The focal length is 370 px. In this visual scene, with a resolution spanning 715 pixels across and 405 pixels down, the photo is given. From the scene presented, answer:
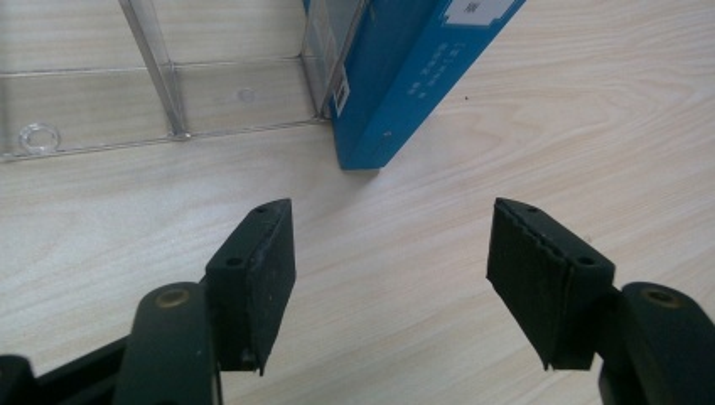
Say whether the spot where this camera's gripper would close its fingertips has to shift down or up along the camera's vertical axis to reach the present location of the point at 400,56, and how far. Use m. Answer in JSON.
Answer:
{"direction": "up", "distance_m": 0.057}

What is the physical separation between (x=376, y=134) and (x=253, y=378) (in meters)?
0.133

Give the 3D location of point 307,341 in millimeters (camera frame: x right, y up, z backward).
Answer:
(-26, -71, -188)

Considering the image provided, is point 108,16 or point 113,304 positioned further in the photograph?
point 108,16

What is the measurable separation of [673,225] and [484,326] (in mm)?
194

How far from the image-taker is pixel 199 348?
2.16 inches

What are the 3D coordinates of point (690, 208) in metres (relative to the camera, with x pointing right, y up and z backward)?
(0.271, -0.004, -0.296)

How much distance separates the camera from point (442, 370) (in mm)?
203

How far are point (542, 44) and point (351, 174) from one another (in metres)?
0.210

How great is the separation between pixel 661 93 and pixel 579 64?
0.092 m

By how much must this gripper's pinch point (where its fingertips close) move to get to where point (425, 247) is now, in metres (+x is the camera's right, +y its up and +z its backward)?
(0.031, -0.019, -0.108)

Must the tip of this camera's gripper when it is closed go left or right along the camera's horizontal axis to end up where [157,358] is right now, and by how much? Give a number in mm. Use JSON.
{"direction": "left", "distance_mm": 39}

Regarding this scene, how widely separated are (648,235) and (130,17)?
344mm

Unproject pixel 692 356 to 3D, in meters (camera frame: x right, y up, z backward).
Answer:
(0.048, -0.022, -0.052)

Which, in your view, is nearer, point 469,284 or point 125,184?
point 125,184

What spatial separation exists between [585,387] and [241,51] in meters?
0.297

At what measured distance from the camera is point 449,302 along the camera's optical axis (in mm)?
215

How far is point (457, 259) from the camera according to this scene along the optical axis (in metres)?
0.225

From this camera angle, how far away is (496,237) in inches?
3.88

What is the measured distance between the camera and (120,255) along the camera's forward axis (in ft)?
0.577

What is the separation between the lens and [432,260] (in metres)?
0.220

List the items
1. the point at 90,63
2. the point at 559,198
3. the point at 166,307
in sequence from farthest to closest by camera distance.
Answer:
the point at 559,198
the point at 90,63
the point at 166,307

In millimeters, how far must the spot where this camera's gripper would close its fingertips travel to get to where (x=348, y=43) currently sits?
94

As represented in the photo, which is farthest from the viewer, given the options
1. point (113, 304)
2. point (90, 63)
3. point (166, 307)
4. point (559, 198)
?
point (559, 198)

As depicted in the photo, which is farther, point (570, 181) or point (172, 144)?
point (570, 181)

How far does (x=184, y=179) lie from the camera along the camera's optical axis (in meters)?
0.194

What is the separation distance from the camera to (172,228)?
0.186 metres
